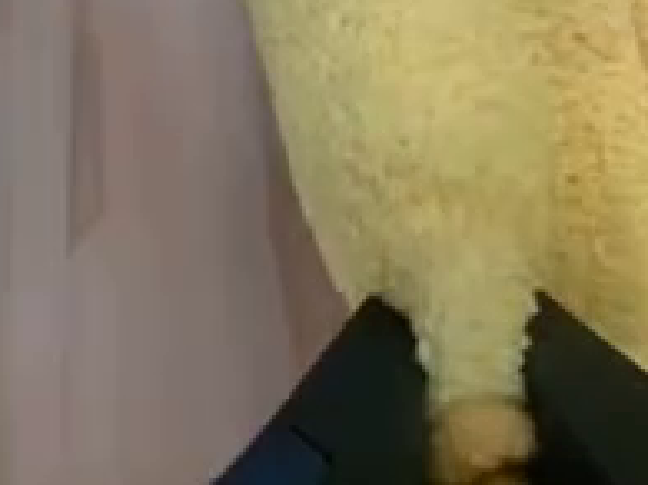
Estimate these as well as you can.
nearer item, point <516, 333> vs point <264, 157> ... point <516, 333>
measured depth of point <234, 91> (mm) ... 188
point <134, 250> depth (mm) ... 219
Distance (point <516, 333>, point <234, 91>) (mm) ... 106
